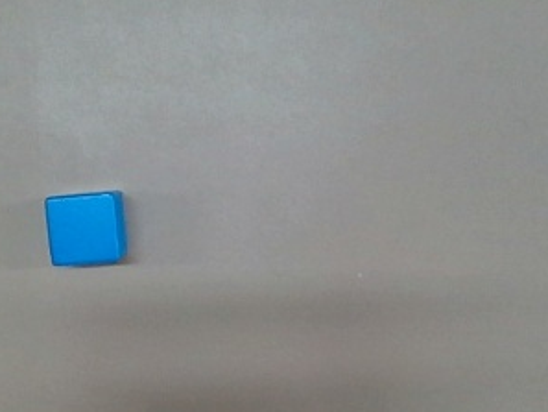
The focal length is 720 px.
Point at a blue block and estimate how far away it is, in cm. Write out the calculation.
Pixel: (83, 222)
Edge pixels: (49, 232), (124, 226)
Apparent size = sqrt((124 - 49)^2 + (232 - 226)^2) = 75 px
Actual size: about 5.4 cm
Depth = focal length * actual size / apparent size = 720 * 5.4 / 75 = 51.8 cm
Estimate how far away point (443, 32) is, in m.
0.53
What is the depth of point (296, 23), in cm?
53.2
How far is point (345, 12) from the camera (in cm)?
53.0
